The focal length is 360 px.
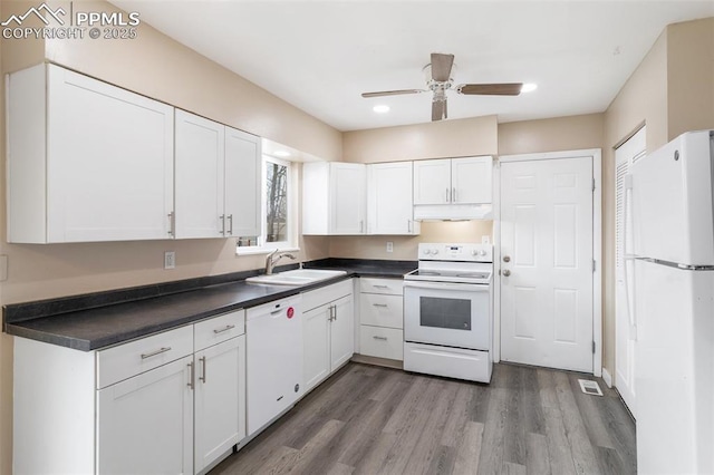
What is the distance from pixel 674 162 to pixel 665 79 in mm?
973

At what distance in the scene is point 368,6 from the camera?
189 centimetres

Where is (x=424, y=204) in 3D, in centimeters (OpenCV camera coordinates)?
(72, -35, 385)

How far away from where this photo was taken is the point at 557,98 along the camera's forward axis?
3.14m

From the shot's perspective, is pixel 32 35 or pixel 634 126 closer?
pixel 32 35

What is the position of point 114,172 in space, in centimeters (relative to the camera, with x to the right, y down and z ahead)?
(-122, -33, 181)

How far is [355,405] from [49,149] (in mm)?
2518

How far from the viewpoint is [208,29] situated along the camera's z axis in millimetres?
2119

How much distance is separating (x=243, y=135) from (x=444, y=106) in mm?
1478

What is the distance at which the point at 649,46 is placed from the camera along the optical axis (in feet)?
7.33

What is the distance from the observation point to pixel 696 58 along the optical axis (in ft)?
6.39

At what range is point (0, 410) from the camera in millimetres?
1654

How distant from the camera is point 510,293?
12.4 ft

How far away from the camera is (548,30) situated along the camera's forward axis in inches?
82.9

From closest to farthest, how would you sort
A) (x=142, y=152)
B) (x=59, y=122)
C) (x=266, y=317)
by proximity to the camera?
(x=59, y=122) → (x=142, y=152) → (x=266, y=317)

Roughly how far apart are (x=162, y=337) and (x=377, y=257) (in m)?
2.91

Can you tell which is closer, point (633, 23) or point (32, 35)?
point (32, 35)

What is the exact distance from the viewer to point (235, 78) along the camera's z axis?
2688mm

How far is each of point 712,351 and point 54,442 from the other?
2.63 m

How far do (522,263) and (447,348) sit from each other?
4.00 feet

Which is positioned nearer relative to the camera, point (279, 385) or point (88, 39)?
point (88, 39)

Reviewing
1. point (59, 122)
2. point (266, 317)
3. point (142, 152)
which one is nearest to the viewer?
point (59, 122)

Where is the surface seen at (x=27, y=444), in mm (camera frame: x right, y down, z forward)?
(-1508, 946, 1646)
